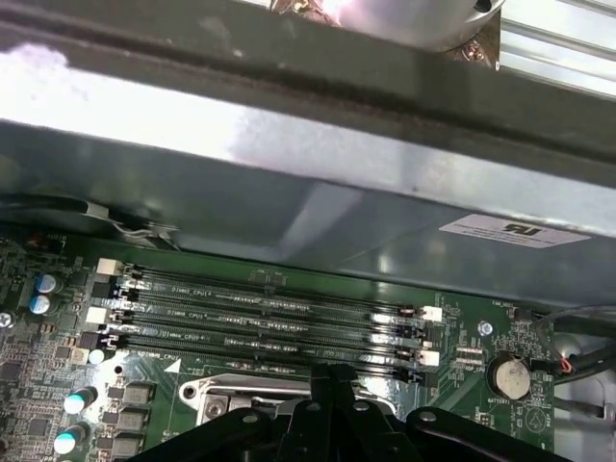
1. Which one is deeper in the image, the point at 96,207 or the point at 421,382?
The point at 421,382, it's more distant.
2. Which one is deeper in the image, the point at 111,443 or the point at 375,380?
The point at 375,380, it's more distant.
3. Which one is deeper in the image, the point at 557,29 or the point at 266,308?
The point at 557,29, it's more distant.
